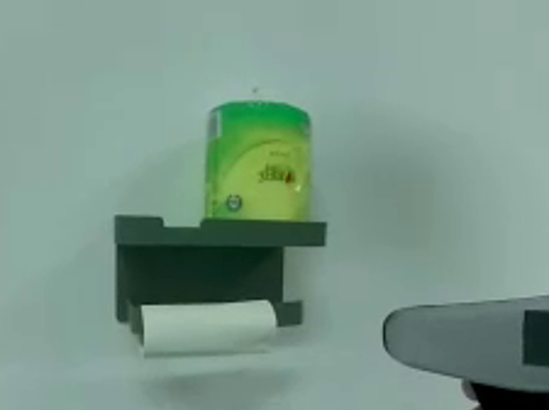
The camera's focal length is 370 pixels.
To grasp the green roll, the gripper must open about 8.6 cm.
